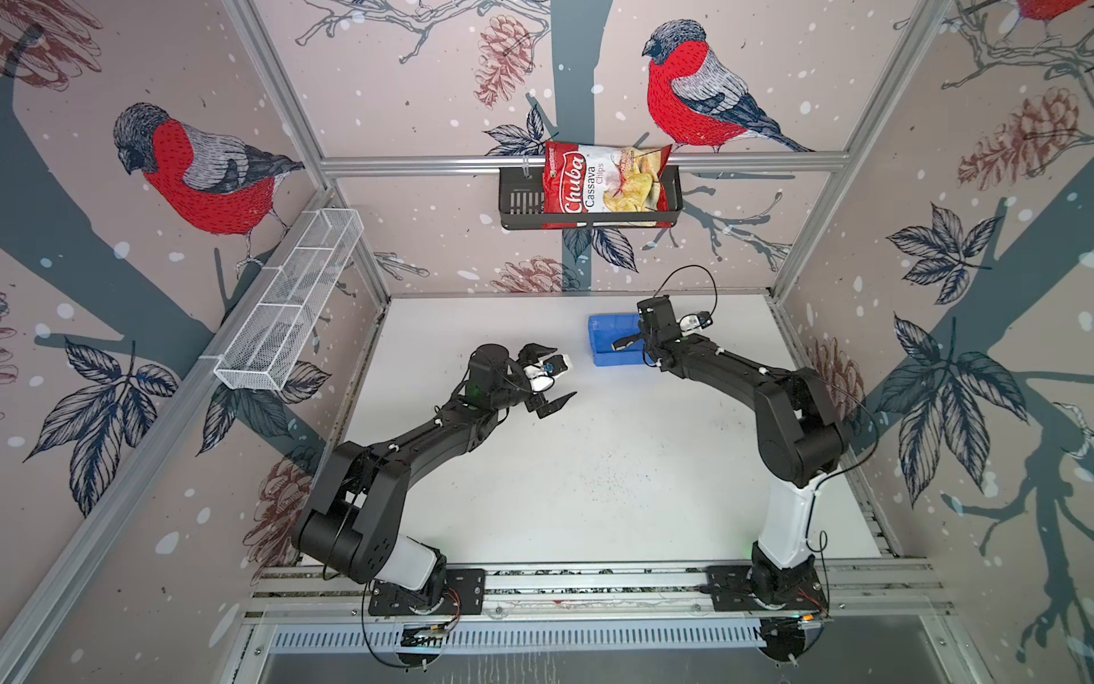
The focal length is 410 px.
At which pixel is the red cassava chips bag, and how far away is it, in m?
(580, 178), 0.891 m
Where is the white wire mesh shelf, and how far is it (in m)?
(270, 342), 0.726 m
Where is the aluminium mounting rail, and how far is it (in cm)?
(515, 592), 75.8 cm
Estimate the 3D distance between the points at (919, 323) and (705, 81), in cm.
62.8
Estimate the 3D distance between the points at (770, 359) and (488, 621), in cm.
87.6
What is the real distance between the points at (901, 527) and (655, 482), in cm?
49.6
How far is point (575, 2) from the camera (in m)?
0.756
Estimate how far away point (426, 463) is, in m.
0.538
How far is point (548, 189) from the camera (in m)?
0.906
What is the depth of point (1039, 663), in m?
0.604
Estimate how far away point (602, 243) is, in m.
1.158
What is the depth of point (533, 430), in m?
0.963
